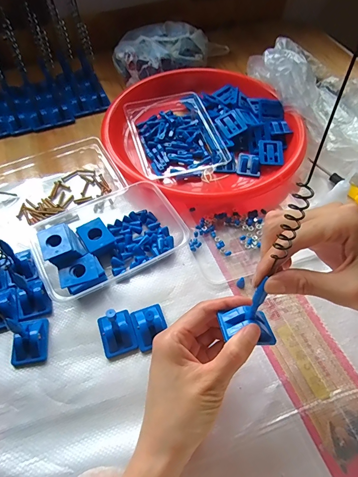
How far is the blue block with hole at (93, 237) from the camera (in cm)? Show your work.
Endpoints: (86, 223), (105, 253)
Actual size: about 4.3 cm
Apparent size = sqrt((105 - 86)^2 + (253 - 223)^2) = 36 px
Focal length: about 330 px
Distance = focal length * actual size / apparent size = 330 * 4.3 / 36 = 39.4 cm
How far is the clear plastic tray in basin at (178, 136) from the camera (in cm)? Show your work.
Endpoints: (135, 148), (217, 128)
Actual size: about 12.9 cm
Apparent size = sqrt((217 - 135)^2 + (148 - 128)^2) = 84 px
Distance = focal length * actual size / apparent size = 330 * 12.9 / 84 = 50.7 cm
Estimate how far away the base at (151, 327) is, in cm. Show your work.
Endpoints: (136, 310), (150, 351)
Actual size: about 4.5 cm
Apparent size = sqrt((150 - 136)^2 + (351 - 310)^2) = 43 px
Distance = focal length * actual size / apparent size = 330 * 4.5 / 43 = 34.5 cm
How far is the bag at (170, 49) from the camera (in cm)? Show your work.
Endpoints: (119, 74), (227, 46)
Actual size: about 21.1 cm
Apparent size = sqrt((227 - 119)^2 + (74 - 46)^2) = 112 px
Distance = focal length * actual size / apparent size = 330 * 21.1 / 112 = 62.2 cm
